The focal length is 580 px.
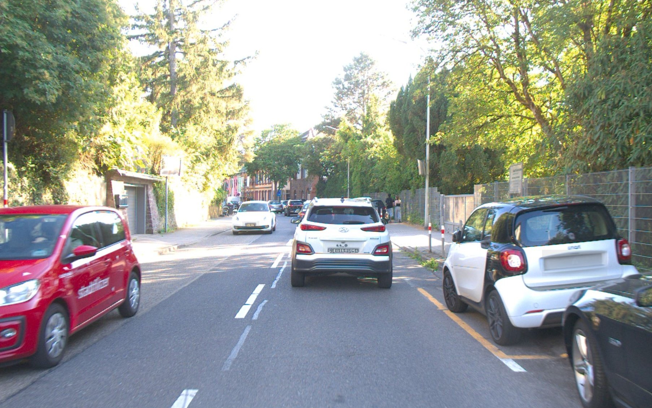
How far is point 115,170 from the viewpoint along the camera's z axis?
784 inches

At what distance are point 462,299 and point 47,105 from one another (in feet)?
30.3

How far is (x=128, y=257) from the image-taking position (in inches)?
303

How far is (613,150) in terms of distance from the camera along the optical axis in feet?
36.3

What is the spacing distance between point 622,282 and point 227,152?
110 feet

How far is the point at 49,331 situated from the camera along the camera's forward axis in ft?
17.9

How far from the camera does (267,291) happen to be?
32.7ft

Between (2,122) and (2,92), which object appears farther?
(2,122)

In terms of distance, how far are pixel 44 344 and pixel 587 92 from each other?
10.7 metres

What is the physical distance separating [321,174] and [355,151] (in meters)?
19.6

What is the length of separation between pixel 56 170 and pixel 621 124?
480 inches

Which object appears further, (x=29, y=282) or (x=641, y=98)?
(x=641, y=98)

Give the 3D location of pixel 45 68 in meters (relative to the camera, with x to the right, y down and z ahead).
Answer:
(-5.40, -2.49, 11.28)

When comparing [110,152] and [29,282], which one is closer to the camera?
[29,282]

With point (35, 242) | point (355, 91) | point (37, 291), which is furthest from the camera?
point (355, 91)

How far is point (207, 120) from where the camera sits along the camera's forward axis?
37014 millimetres

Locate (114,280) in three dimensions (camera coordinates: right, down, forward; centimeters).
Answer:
(-255, 88, 707)

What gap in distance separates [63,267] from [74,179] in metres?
11.0

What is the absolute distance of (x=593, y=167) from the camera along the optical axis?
41.2 ft

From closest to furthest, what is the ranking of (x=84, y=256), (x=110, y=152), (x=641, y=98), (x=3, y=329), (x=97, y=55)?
1. (x=3, y=329)
2. (x=84, y=256)
3. (x=641, y=98)
4. (x=97, y=55)
5. (x=110, y=152)

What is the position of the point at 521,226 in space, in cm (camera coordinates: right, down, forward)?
(215, 24, 637)

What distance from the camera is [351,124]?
182ft

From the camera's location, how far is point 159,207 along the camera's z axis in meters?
26.4
